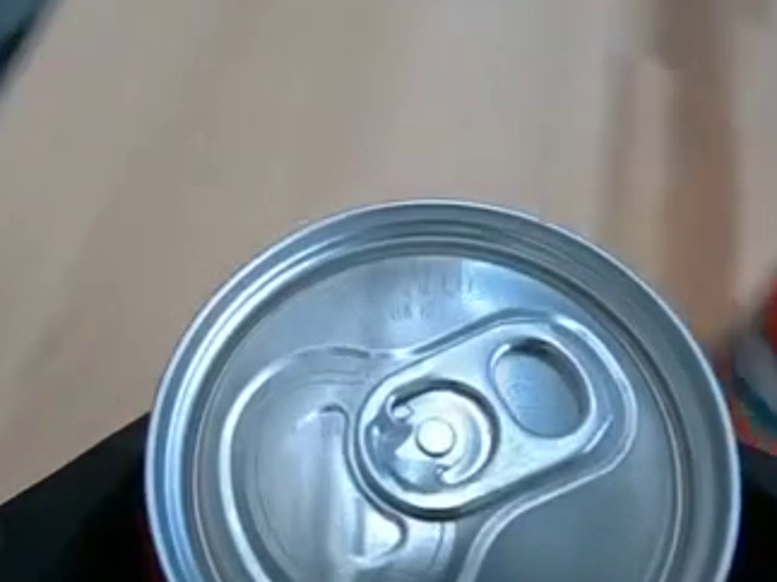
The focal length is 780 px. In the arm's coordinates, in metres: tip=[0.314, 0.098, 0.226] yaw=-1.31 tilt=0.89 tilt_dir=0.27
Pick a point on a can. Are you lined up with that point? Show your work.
Can: at (439, 482)
Spot straight below the gripper: (435, 443)
Offset right in the image: about -0.003 m
Offset up in the image: about -0.017 m
Image right, in the arm's axes = (cos(yaw), sin(yaw)) = (cos(-1.31), sin(-1.31)) = (0.258, -0.966)
Image up, in the arm's axes = (-sin(yaw), cos(yaw)) = (0.966, 0.258)
Move = offset right * image right + offset up * image up = -0.003 * (0.258, -0.966) + (-0.017) * (0.966, 0.258) = (-0.017, -0.001) m
Target = tip + move = (0.314, 0.098) + (-0.017, -0.001) = (0.297, 0.097) m
Length of the move = sqrt((-0.017)^2 + (-0.001)^2) = 0.017 m
Lined up (within 0.02 m)? 0.017 < 0.02, so yes
